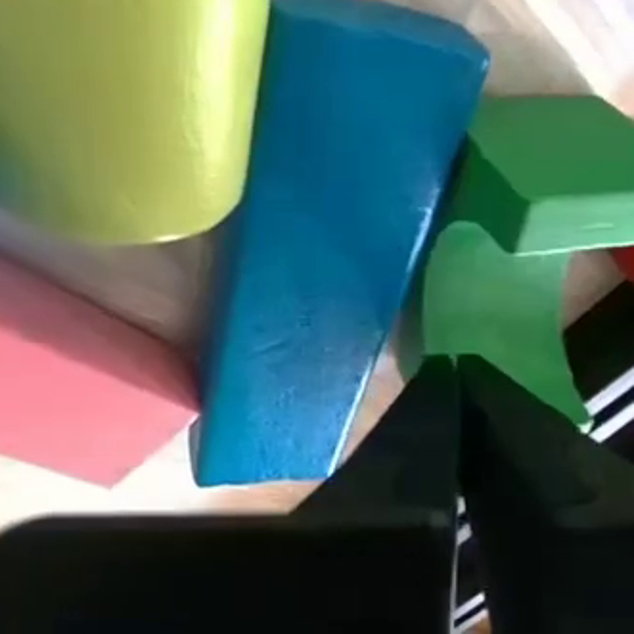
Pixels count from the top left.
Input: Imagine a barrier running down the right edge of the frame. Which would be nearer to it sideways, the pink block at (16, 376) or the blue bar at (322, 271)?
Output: The blue bar
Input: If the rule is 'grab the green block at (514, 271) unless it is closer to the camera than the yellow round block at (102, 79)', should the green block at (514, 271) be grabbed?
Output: Yes
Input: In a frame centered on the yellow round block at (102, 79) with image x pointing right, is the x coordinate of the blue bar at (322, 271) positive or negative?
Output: Positive
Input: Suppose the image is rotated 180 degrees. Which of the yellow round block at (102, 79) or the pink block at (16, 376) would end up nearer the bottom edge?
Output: The yellow round block
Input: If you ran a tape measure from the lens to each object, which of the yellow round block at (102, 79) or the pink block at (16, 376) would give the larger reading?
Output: The pink block
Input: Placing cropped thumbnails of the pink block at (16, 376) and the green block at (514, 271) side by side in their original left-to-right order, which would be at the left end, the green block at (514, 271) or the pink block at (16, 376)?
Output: The pink block
